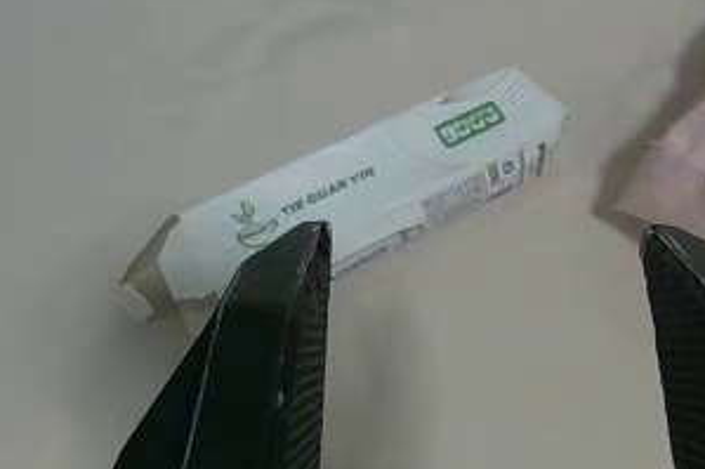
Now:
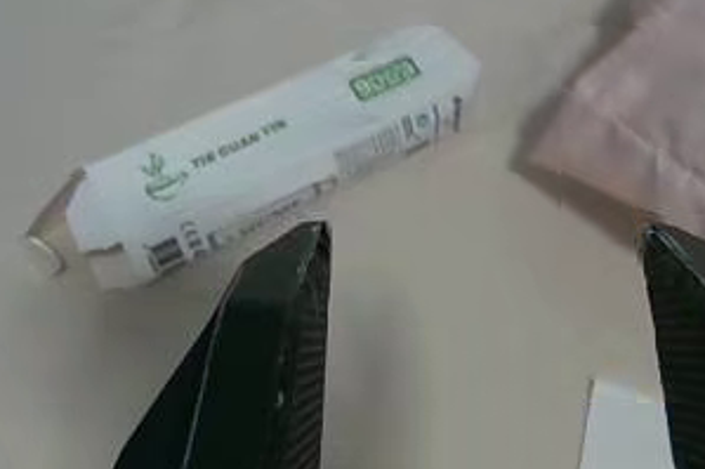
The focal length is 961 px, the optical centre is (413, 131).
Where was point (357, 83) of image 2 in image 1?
[442, 129]
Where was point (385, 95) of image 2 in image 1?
[471, 141]
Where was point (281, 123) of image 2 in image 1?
[369, 170]
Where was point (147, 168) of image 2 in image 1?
[238, 215]
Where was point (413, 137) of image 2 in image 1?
[498, 184]
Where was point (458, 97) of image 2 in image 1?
[543, 144]
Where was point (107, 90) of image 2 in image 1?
[189, 132]
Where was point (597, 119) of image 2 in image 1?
[690, 171]
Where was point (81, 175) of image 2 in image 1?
[174, 221]
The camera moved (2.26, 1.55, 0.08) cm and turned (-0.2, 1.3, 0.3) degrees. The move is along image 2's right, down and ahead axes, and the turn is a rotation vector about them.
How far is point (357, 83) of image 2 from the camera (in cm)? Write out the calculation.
Match in image 1: (442, 129)
Lens distortion: small
Without the rotation = (442, 129) rotated by (0.2, -1.3, -0.3) degrees = (420, 126)
Parallax in x = 420 − 357 = 63 px
Pixels from centre = 420 − 413 = 7 px
Depth = (focal length × move right − pixels from centre × move ahead) ÷ parallax = (961 × 2.26 − 7 × 0.08) ÷ 63 = (2171.86 − 0.56) ÷ 63 = 2171.3 ÷ 63 = 34.5 cm
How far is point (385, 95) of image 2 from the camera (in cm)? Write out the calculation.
Match in image 1: (471, 141)
Lens distortion: small
Without the rotation = (471, 141) rotated by (0.2, -1.3, -0.3) degrees = (449, 137)
Parallax in x = 449 − 385 = 64 px
Pixels from centre = 449 − 413 = 36 px
Depth = (focal length × move right − pixels from centre × move ahead) ÷ parallax = (961 × 2.26 − 36 × 0.08) ÷ 64 = (2171.86 − 2.88) ÷ 64 = 2168.98 ÷ 64 = 33.9 cm
